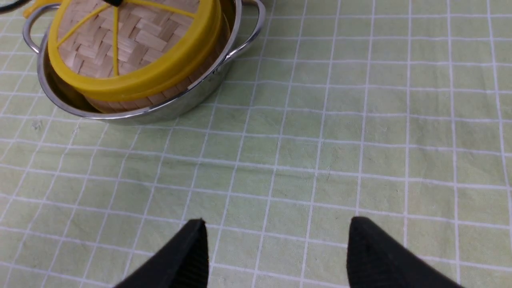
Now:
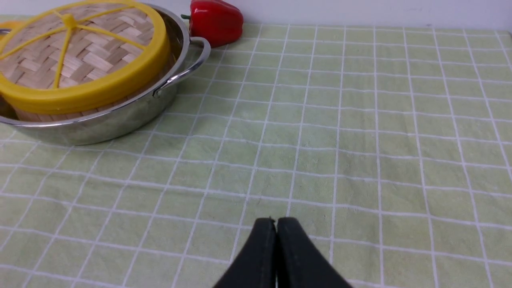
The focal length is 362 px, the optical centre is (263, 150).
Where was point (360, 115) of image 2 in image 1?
[432, 70]
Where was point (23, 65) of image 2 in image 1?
[81, 52]
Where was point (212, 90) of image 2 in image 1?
[268, 50]
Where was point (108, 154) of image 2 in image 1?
[176, 131]
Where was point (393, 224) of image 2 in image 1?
[469, 197]
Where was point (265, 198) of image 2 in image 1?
[334, 173]
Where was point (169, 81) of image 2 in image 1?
[227, 56]
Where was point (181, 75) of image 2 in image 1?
[239, 48]
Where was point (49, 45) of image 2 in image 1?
[100, 26]
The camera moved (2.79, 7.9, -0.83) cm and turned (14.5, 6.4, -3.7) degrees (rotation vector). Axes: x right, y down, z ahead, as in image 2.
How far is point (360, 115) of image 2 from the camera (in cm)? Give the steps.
Same point in image 1: (432, 70)
Lens distortion: small
Without the rotation = (432, 70) rotated by (-14.5, -6.4, 3.7) degrees = (384, 173)
Parallax in y = 173 − 115 = 58 px
Pixels from centre = 173 − 150 = 23 px
Depth = (focal length × move down − pixels from centre × move ahead) ÷ parallax = (362 × 7.9 − 23 × (-0.83)) ÷ 58 = (2859.8 − (-19.09)) ÷ 58 = 2878.89 ÷ 58 = 49.6 cm
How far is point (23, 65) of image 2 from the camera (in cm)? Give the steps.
Same point in image 1: (81, 52)
Lens distortion: small
Without the rotation = (81, 52) rotated by (-14.5, -6.4, 3.7) degrees = (40, 130)
Parallax in y = 130 − 65 = 65 px
Pixels from centre = 130 − 150 = -20 px
Depth = (focal length × move down − pixels from centre × move ahead) ÷ parallax = (362 × 7.9 − (-20) × (-0.83)) ÷ 65 = (2859.8 − 16.6) ÷ 65 = 2843.2 ÷ 65 = 43.7 cm
